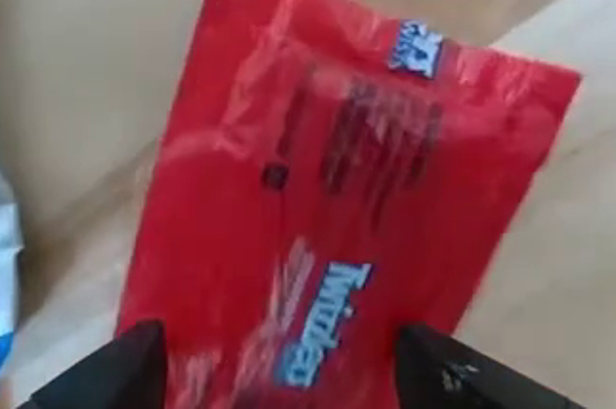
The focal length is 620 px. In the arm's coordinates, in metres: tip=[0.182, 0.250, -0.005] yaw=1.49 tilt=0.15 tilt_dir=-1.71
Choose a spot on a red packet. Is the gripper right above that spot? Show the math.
Red packet: at (352, 262)
Spot straight below the gripper: (288, 354)
Gap right in the image ≈ 0.010 m
Gap up in the image ≈ 0.018 m
Image right, in the arm's axes = (cos(yaw), sin(yaw)) = (cos(1.49), sin(1.49)) = (0.081, 0.997)
Image up, in the arm's axes = (-sin(yaw), cos(yaw)) = (-0.997, 0.081)
Move = gap right * image right + gap up * image up = 0.010 * (0.081, 0.997) + 0.018 * (-0.997, 0.081) = (-0.017, 0.011) m
New position = tip + move = (0.182, 0.250) + (-0.017, 0.011) = (0.165, 0.261) m
Length of the move = sqrt((-0.017)^2 + 0.011^2) = 0.02025 m
Lined up (within 0.02 m)? 0.02025 >= 0.02, so no
